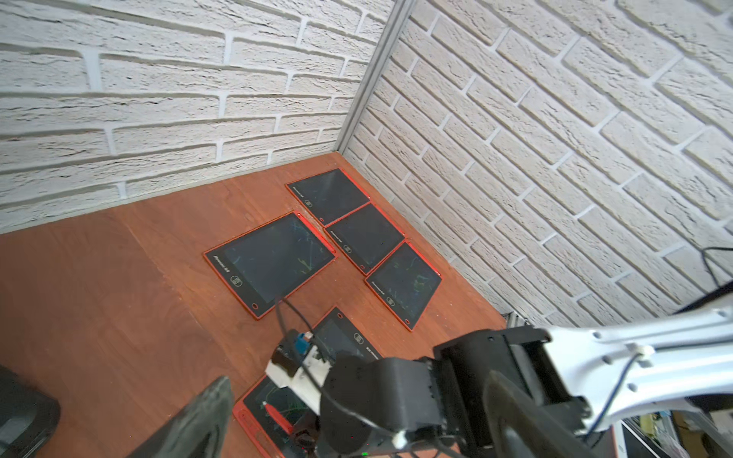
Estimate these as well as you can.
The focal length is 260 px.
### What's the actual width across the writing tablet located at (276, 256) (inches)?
5.6 inches

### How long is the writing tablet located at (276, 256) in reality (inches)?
8.3 inches

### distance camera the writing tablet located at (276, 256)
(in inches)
19.5 inches

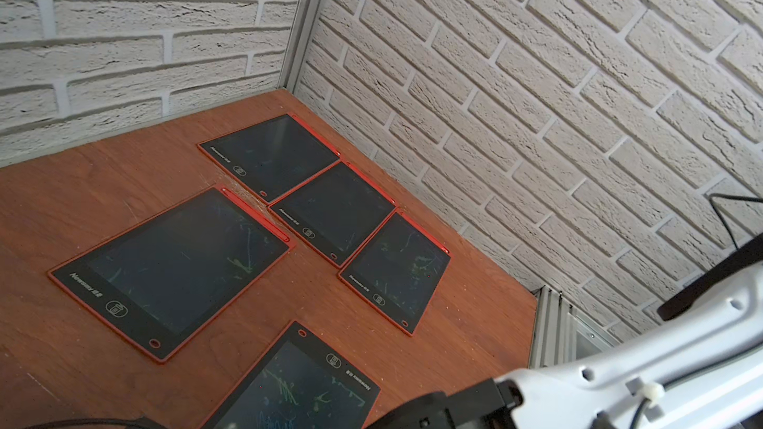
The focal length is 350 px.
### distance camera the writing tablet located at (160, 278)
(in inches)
15.8 inches

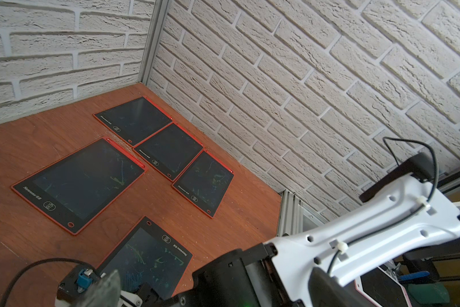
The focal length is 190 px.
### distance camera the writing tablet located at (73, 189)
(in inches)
15.7 inches

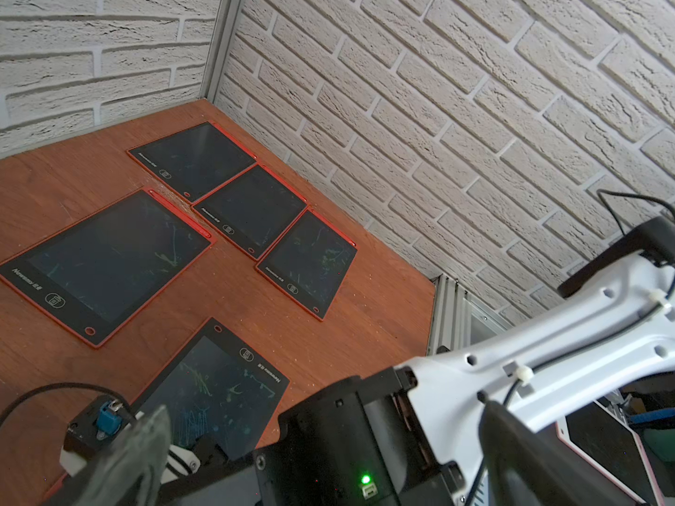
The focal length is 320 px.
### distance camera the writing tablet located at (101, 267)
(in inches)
16.1 inches

